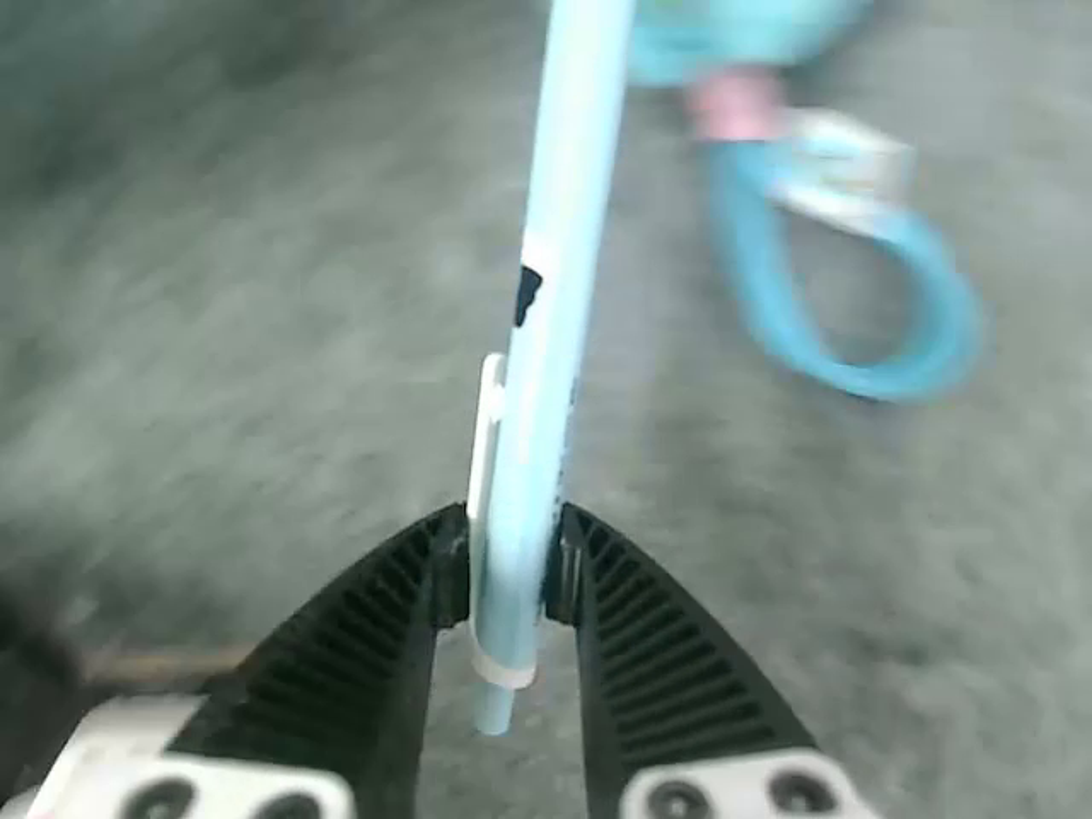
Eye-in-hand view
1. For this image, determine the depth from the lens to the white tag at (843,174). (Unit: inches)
About 8.2in.
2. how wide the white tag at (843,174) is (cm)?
About 2.7cm.
